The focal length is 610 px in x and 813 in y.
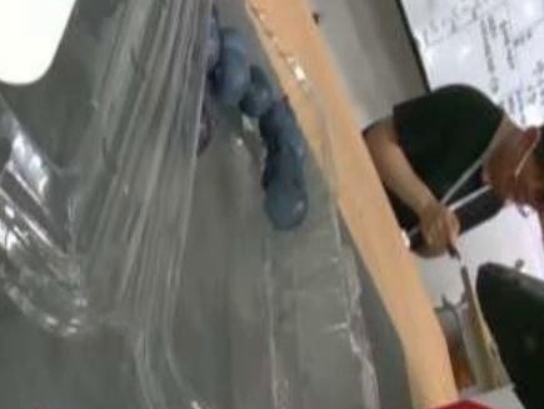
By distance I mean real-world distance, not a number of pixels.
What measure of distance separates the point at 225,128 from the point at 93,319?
0.469ft

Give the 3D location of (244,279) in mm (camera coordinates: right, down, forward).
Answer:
(-12, 24, 259)

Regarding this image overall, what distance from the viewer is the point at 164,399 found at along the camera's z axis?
176 millimetres

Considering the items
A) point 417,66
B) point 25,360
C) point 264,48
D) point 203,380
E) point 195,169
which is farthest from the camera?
point 417,66

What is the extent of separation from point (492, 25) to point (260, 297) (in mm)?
2682

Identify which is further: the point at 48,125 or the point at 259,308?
the point at 259,308

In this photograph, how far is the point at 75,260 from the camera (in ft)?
0.507

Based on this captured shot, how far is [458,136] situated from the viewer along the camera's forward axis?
6.638 ft

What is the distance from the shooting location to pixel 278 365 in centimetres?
26.9

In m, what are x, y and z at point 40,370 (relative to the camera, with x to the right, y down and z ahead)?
(-0.054, 0.029, 0.133)

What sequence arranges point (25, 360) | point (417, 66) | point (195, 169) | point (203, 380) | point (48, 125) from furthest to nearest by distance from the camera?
point (417, 66) → point (195, 169) → point (203, 380) → point (48, 125) → point (25, 360)

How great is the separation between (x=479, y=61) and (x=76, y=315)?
2855 mm

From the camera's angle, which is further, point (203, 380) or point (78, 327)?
point (203, 380)

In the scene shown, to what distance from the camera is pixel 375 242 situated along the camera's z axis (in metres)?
0.630

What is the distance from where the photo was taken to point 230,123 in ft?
0.978

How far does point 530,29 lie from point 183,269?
279.7 centimetres

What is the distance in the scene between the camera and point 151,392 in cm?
17.2

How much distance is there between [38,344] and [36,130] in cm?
4.6

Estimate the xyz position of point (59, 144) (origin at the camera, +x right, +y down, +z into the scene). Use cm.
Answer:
(-6.0, -1.3, 16.4)

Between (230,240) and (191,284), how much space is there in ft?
0.156

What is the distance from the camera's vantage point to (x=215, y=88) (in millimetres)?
278

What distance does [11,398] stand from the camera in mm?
123

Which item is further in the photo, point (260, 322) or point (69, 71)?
point (260, 322)
